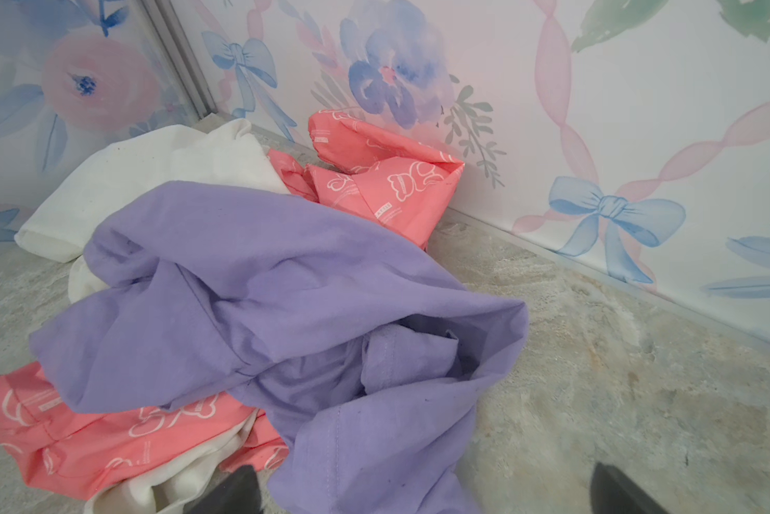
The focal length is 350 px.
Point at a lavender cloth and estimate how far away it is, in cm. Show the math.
Pixel: (267, 299)
Endpoints: (88, 244), (467, 445)
Span in the image = √((467 - 88)² + (445 - 244)²) = 429 px
Physical span ≈ 34.2 cm
Distance from the camera = focal length × physical span / span in the image = 350 × 34.2 / 429 = 27.9 cm
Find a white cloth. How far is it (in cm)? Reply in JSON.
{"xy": [177, 153], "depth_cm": 37.9}
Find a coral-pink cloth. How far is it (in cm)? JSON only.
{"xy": [396, 184], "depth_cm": 34.3}
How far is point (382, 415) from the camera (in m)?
0.25
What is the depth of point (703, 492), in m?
0.32
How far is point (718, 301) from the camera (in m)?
0.42
